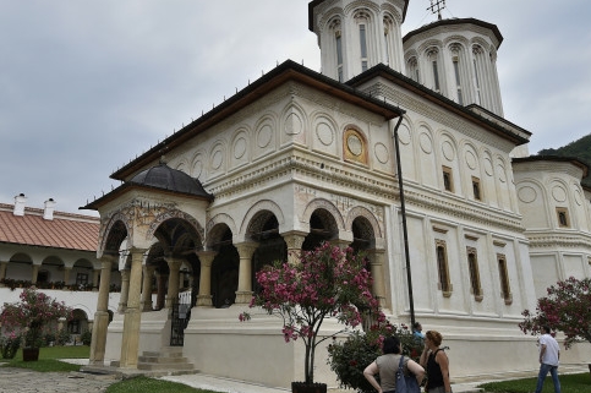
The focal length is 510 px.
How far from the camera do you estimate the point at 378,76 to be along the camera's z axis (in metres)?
15.0

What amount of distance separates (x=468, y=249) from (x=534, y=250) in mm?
6659

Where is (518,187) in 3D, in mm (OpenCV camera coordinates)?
(9178, -400, 22458)

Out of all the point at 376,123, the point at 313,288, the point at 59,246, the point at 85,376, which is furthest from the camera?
the point at 59,246

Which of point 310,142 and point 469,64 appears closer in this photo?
point 310,142

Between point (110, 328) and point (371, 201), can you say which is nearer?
point (371, 201)

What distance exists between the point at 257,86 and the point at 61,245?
2144cm

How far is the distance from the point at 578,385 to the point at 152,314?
11.5 meters

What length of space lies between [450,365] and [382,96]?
7.55m

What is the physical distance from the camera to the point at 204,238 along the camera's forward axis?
14.1 meters

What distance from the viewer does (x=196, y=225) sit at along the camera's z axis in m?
14.0

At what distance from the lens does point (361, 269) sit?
324 inches

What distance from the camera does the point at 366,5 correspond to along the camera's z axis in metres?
18.4

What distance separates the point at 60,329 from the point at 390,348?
2523cm

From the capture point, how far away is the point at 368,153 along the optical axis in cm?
1436

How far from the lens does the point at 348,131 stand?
1405cm

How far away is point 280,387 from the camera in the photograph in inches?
429

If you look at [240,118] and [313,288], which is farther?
[240,118]

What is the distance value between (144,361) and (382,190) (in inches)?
300

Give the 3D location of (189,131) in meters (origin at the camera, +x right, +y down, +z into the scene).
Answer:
(-3.34, -2.04, 15.76)

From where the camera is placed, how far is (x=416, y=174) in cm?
1558

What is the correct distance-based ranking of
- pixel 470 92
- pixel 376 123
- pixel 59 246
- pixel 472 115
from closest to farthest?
1. pixel 376 123
2. pixel 472 115
3. pixel 470 92
4. pixel 59 246

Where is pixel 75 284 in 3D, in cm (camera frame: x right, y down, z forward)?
(-1355, 541, 3071)
